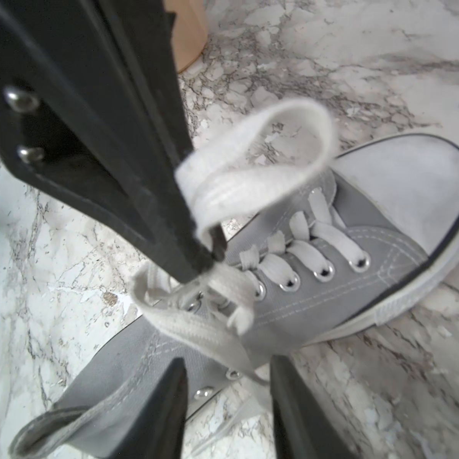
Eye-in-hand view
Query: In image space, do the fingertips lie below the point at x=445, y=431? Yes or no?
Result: no
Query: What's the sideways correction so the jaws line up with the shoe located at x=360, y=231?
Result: 0.063 meters to the right
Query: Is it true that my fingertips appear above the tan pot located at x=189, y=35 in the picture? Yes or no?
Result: no
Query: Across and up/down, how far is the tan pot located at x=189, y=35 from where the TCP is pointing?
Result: 0.044 meters to the left, 0.144 meters up
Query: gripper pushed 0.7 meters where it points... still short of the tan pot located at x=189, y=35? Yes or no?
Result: no
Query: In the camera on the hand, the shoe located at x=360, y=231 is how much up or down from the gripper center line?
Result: 0.033 meters up
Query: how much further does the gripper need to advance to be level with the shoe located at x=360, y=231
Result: 0.044 meters
